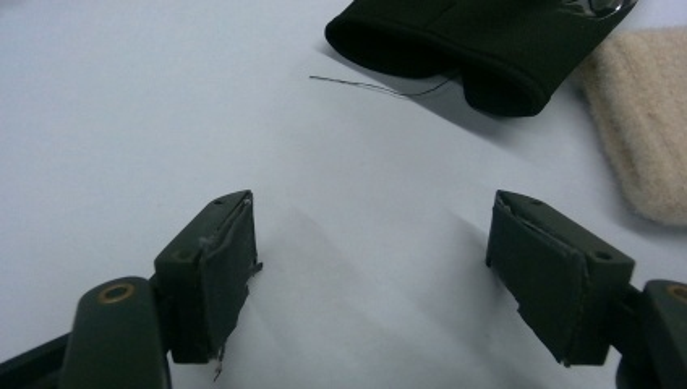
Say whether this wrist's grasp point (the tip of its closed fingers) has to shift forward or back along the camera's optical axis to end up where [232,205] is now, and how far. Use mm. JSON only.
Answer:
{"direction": "back", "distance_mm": 30}

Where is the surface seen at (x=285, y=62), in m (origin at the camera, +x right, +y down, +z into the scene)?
(-0.024, -0.056, 0.149)

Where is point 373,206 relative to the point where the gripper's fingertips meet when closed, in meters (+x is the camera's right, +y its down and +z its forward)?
(0.001, -0.002, 0.003)

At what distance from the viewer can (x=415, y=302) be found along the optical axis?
3.96 inches

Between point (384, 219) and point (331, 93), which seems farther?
point (331, 93)

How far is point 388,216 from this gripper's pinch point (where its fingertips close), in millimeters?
6

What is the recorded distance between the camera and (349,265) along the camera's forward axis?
10.6 centimetres

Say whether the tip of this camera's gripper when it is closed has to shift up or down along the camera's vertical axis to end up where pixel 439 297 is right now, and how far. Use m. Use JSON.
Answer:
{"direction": "down", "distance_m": 0.023}

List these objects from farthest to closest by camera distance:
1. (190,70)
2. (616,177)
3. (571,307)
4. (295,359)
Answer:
(190,70)
(616,177)
(295,359)
(571,307)

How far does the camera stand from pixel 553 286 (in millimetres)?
67

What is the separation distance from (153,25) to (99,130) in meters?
0.064

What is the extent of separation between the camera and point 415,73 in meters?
0.143

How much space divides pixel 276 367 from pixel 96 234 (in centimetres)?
7.2

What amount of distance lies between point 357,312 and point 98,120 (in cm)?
12.1

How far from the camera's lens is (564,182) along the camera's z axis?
120 mm

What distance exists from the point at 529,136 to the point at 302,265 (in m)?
0.094

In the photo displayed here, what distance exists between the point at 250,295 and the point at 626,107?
13.3cm

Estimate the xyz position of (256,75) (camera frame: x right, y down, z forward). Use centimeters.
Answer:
(-3.5, -4.9, 14.5)

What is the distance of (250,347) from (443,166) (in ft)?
0.275

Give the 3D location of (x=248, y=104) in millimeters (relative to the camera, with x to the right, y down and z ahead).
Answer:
(-37, -35, 137)

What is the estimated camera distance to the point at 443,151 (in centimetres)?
12.6

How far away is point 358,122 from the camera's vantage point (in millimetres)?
132

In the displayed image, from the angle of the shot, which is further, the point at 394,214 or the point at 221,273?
the point at 394,214

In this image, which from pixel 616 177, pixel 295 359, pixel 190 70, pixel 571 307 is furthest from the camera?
pixel 190 70

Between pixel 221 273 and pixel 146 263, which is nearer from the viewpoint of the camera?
pixel 221 273

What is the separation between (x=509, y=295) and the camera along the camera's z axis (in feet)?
0.333

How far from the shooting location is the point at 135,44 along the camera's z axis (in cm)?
15.8
